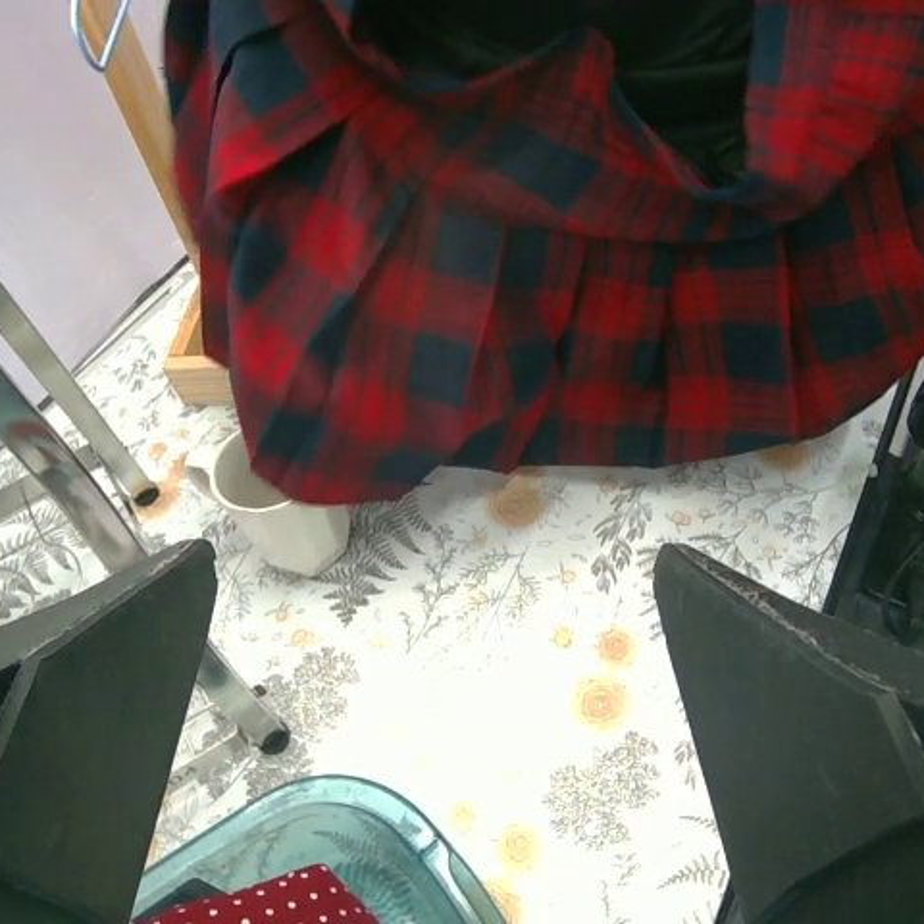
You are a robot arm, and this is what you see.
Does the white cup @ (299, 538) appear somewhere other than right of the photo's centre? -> Yes
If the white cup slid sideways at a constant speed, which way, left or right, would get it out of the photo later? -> Right
